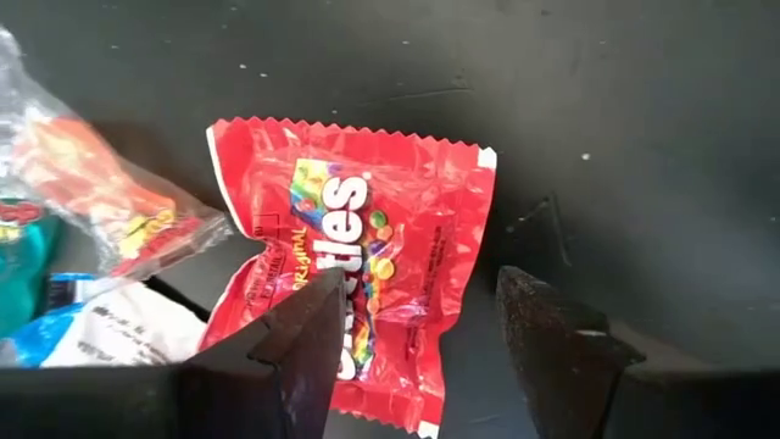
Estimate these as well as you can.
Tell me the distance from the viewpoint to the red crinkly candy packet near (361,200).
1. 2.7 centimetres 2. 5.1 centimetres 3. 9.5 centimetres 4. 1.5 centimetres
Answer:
3
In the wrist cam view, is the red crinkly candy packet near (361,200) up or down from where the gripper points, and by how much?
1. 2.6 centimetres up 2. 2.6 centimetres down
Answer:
1
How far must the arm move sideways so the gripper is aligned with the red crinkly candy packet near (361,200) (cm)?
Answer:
1.7 centimetres to the left
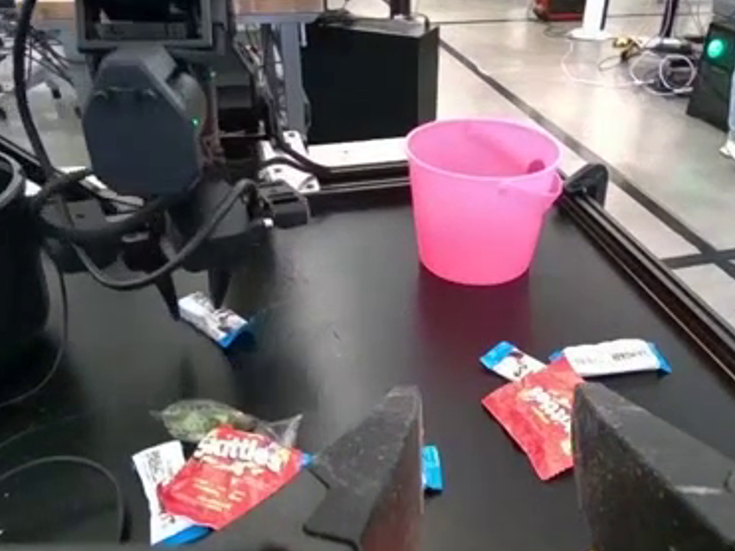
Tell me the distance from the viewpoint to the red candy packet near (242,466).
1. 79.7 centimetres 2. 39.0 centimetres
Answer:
2
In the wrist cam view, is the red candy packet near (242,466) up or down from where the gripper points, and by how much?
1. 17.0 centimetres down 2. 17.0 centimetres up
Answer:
1
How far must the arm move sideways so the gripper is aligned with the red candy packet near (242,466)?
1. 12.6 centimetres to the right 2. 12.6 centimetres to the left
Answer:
2
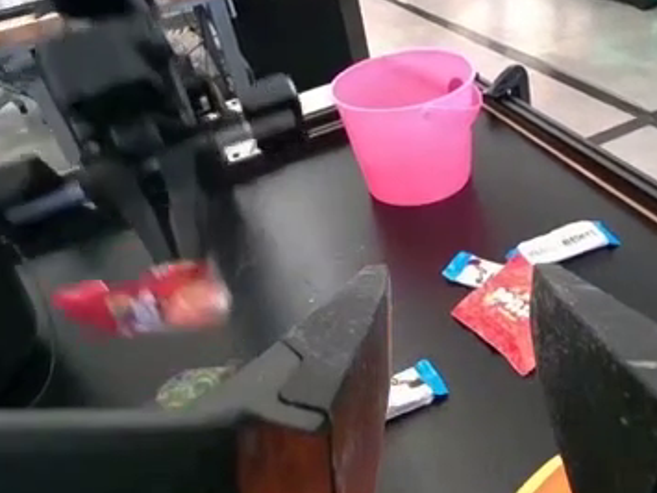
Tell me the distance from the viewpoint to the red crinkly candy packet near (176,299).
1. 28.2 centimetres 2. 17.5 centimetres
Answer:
1
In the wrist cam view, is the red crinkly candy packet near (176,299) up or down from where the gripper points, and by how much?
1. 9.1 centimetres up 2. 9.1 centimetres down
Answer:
2
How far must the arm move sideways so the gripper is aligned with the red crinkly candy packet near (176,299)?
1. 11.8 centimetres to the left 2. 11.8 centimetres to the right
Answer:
1
